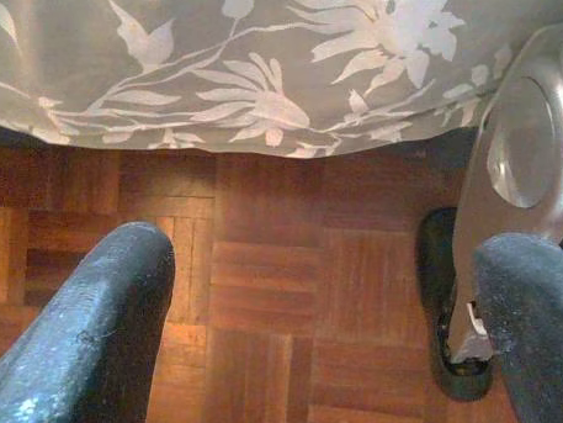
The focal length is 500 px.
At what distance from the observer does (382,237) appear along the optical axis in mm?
605

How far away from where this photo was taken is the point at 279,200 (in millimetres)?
625

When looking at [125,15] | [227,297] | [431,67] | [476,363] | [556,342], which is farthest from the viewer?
[227,297]

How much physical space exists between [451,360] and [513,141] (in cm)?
35.8

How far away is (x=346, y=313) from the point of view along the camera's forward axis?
613 mm

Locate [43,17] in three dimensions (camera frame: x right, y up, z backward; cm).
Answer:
(-10.2, 8.3, -21.6)

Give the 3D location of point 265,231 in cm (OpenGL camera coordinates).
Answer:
(-2.1, -2.6, -62.9)

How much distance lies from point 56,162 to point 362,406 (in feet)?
1.681

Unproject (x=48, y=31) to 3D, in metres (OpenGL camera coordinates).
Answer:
(-0.104, 0.080, -0.224)

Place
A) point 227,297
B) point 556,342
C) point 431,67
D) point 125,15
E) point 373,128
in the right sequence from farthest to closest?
point 227,297 → point 373,128 → point 431,67 → point 125,15 → point 556,342

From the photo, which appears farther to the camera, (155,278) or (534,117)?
(534,117)

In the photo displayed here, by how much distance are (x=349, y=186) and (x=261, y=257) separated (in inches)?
5.54

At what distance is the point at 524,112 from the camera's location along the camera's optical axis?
224 millimetres

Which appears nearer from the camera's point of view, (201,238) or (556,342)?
(556,342)

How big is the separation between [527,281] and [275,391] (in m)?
0.591

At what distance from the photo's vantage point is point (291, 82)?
269 mm

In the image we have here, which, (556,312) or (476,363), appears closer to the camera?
(556,312)

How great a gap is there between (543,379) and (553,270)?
1.7 centimetres

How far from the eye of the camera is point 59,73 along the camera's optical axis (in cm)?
25.6

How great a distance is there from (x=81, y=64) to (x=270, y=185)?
389 millimetres

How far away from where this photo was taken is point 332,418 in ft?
2.022

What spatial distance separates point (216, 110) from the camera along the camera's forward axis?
310mm

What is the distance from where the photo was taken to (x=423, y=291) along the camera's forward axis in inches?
23.05
